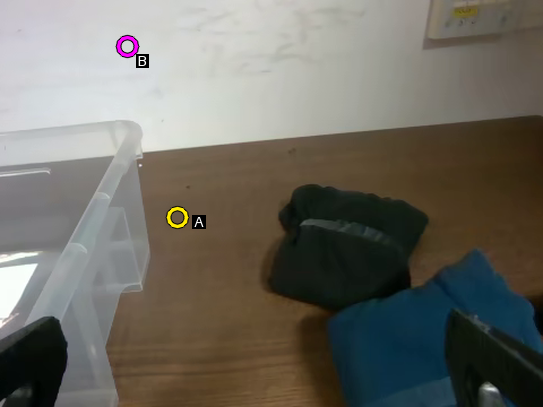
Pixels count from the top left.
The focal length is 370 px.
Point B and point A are 27.5 cm apart.
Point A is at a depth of 44.1 cm.
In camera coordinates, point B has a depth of 51.7 cm.
